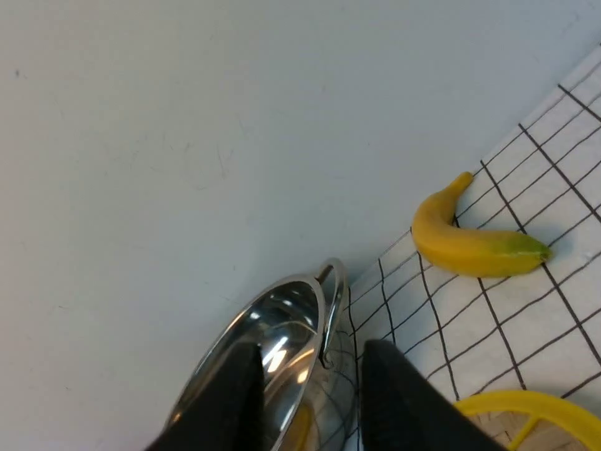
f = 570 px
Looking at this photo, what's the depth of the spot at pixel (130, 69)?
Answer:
From the lens, the spot at pixel (130, 69) is about 53.1 cm away.
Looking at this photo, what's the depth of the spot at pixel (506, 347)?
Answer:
From the lens, the spot at pixel (506, 347) is about 38.2 cm away.
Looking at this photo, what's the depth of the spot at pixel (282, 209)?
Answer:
From the lens, the spot at pixel (282, 209) is about 59.4 cm away.
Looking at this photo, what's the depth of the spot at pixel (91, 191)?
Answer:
From the lens, the spot at pixel (91, 191) is about 58.6 cm away.
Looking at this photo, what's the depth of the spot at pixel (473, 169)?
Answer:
From the lens, the spot at pixel (473, 169) is about 56.5 cm away.
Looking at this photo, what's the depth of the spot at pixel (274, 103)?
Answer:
From the lens, the spot at pixel (274, 103) is about 54.4 cm away.
